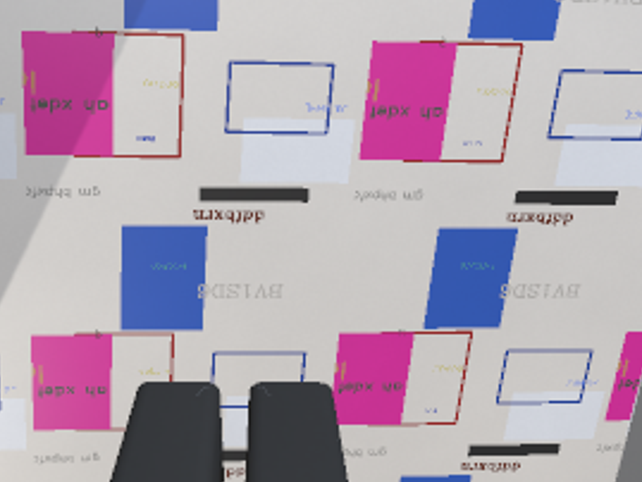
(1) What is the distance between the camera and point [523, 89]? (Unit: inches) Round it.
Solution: Maybe 8 in.
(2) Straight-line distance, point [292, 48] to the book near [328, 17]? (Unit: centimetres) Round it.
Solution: My estimate is 1 cm.
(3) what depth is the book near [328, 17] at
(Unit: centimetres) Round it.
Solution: Around 18 cm.
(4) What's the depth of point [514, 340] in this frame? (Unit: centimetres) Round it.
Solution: About 23 cm from the camera.
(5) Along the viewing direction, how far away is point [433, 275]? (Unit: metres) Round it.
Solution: That's 0.22 m.
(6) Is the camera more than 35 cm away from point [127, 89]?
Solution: No
